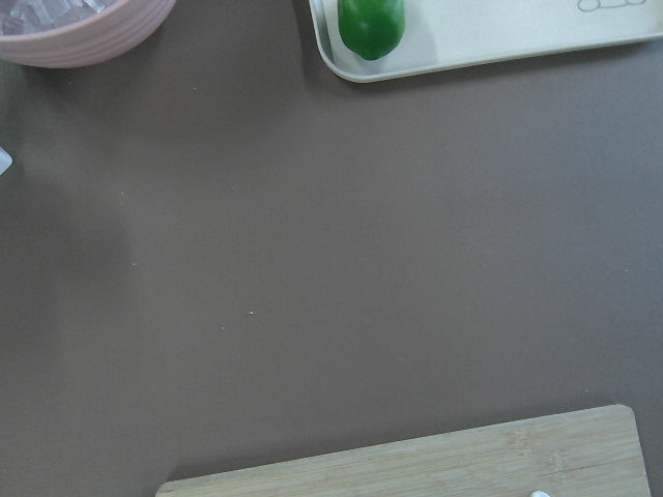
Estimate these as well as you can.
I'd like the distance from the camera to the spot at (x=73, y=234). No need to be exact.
~345 mm
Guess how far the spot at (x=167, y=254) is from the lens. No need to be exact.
~347 mm
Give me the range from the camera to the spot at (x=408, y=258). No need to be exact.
~357 mm
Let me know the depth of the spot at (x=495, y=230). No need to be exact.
~364 mm
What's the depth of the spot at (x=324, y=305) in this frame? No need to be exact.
~349 mm
